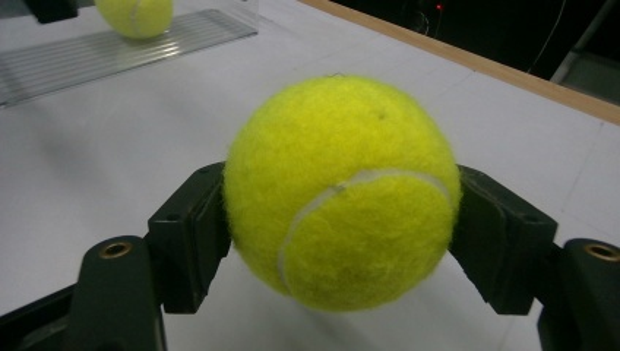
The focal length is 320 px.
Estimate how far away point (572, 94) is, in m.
0.35
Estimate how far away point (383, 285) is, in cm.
7.1
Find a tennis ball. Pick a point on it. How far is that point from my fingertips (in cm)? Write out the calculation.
Where the fingertips would meet: pixel (334, 193), depth ≈ 11.2 cm
Tennis ball: pixel (342, 186), depth ≈ 6.1 cm
Ahead = object depth - fingertip depth = 6.1 - 11.2 = -5.1 cm
Right of the fingertips ≈ -0.2 cm
Down from the fingertips ≈ -0.4 cm
Total distance = sqrt(ahead^2 + right^2 + down^2) = sqrt((-5.1)^2 + (-0.2)^2 + (-0.4)^2) = 5.1 cm
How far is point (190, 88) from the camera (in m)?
0.27
